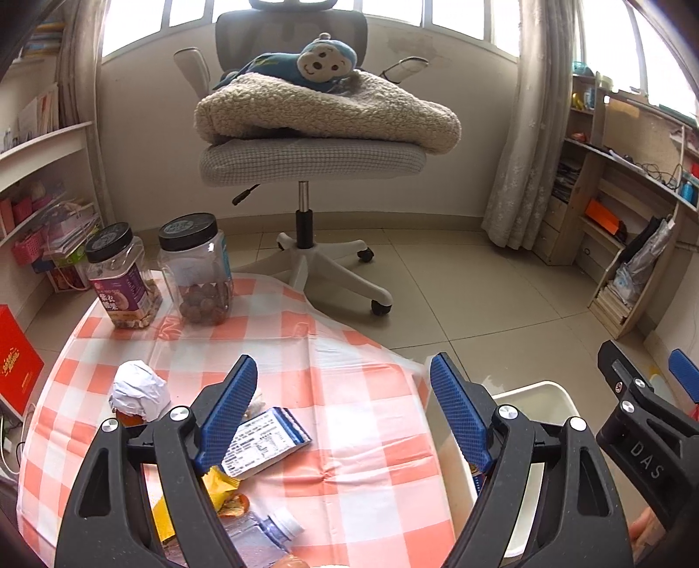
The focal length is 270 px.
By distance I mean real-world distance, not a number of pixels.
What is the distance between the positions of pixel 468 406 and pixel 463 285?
1.004m

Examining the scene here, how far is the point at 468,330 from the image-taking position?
0.792m

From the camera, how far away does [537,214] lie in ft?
3.555

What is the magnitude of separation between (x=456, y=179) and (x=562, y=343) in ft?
3.114

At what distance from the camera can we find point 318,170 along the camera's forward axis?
0.425 meters

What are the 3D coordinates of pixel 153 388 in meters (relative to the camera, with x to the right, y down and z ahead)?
(-0.225, 0.117, 0.245)

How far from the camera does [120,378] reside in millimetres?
213

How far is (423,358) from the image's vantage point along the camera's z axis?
2.292 ft

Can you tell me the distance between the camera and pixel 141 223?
1.070m

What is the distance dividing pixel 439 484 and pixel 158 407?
13.16 inches

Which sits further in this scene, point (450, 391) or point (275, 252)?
point (275, 252)

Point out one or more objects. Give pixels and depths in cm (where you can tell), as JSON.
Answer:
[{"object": "flattened small carton", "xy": [266, 441], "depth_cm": 24.1}, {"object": "clear plastic bottle", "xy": [261, 533]}, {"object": "grey office chair", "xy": [305, 153], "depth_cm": 40.2}, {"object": "crumpled paper ball", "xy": [140, 388], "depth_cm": 22.7}, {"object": "yellow wrapper", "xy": [220, 485], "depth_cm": 18.7}, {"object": "low worktop", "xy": [349, 349], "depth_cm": 37.7}]

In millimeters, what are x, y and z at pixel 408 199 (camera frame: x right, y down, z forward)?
(324, -457, 1283)

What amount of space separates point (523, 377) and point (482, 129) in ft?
3.907

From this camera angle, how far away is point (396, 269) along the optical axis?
3.426ft

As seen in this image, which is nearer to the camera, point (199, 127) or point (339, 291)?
point (199, 127)

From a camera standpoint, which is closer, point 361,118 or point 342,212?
point 361,118

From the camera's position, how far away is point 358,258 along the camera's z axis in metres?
1.090
